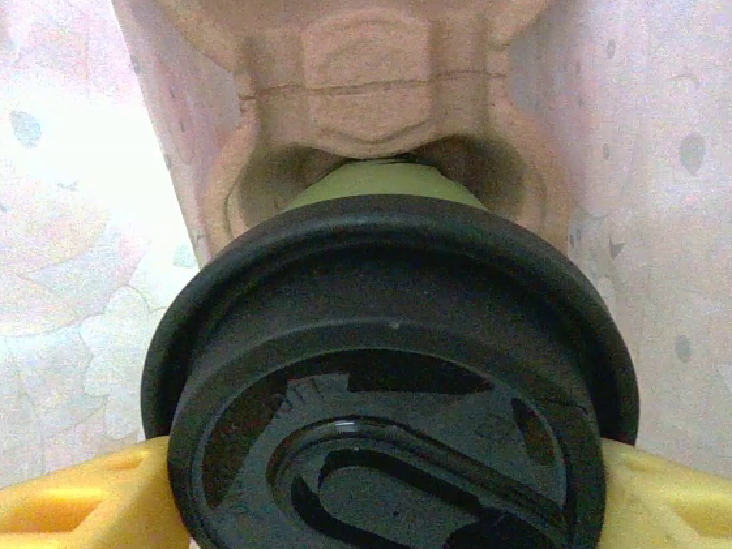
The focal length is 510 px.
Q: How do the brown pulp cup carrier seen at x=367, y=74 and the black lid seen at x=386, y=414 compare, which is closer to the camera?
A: The black lid.
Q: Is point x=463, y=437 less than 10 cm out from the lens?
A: Yes.
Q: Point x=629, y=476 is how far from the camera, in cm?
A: 7.4 cm.
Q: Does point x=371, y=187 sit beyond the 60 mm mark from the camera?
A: Yes.
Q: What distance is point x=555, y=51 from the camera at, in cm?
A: 15.8 cm.
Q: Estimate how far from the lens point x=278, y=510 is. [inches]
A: 3.2 in.
